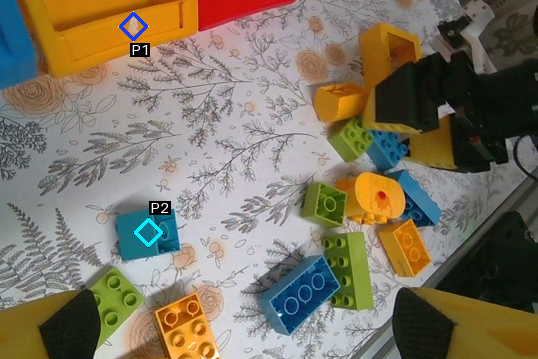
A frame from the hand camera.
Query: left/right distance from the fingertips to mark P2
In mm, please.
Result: 62 millimetres to the left
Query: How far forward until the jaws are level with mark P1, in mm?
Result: 212 millimetres
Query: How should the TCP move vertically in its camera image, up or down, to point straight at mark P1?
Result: Up
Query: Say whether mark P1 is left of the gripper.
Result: Yes
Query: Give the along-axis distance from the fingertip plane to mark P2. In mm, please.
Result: 131 millimetres
